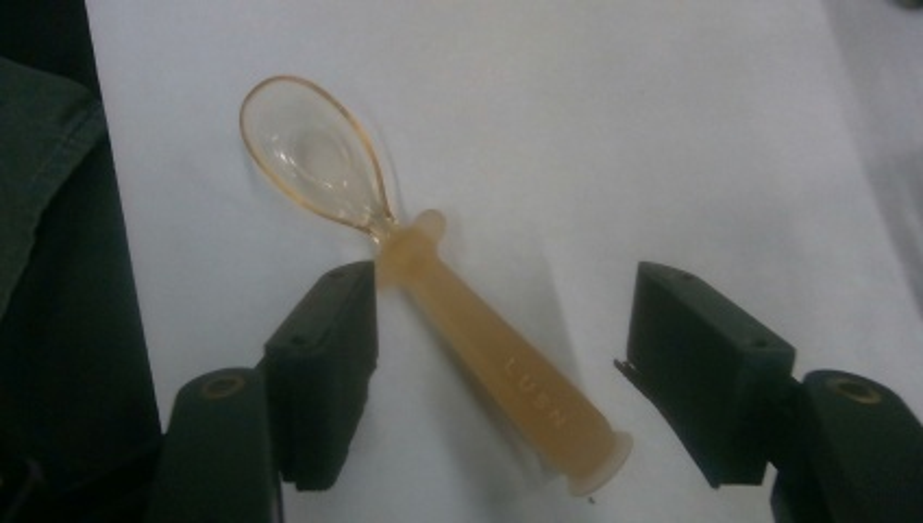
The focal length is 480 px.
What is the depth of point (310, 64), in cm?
14.0
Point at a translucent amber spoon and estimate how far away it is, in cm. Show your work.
Pixel: (310, 144)
Endpoints: (256, 90), (619, 467)
Span in pixels = √((619 − 256)² + (467 − 90)²) = 523 px
Physical span ≈ 14.7 cm
Depth = focal length × physical span ÷ span in pixels = 480 × 14.7 ÷ 523 = 13.5 cm
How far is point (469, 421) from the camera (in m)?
0.130
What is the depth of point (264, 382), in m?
0.066
